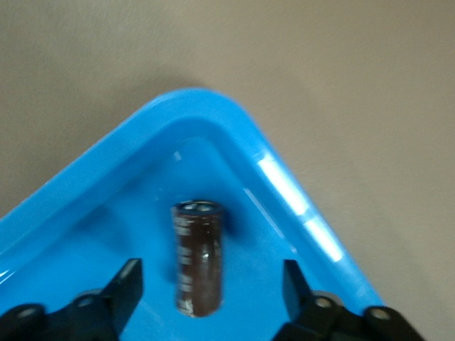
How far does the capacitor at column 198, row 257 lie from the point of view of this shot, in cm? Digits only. 14.1
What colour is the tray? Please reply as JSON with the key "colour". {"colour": "blue"}
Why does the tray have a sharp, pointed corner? Its corner is actually rounded.
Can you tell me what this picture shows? A dark cylindrical component that looks like a capacitor lies in a shiny blue tray on a beige surface, with two black gripper fingers reaching in from the bottom of the view.
